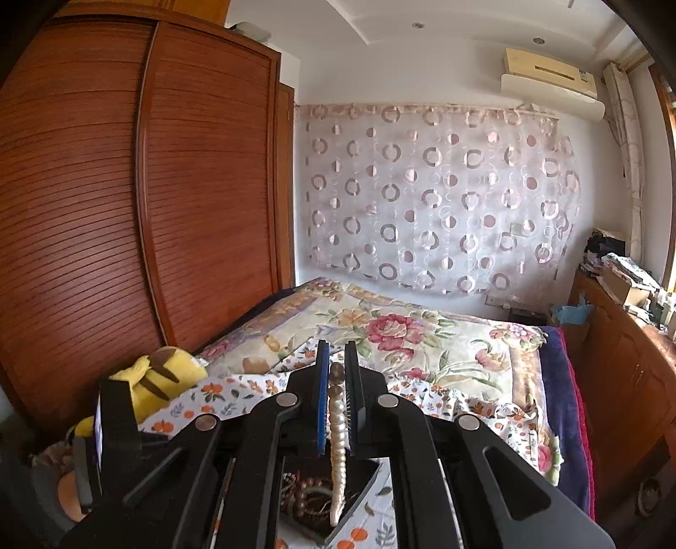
What's the camera's distance to point (482, 188)?
1.58 m
In this picture, how far from the camera is point (307, 216)?
2.30 m
From where this photo was taken, how far away is the open black box @ (361, 490)?
0.24 m
How far is point (437, 332) from where the picture was taken?
1.12 m
i need the depth for point (153, 257)
0.74 m
Need depth of point (538, 243) from the camera.
1.48 m
Tell me the distance from the viewpoint to point (454, 245).
1.83 m
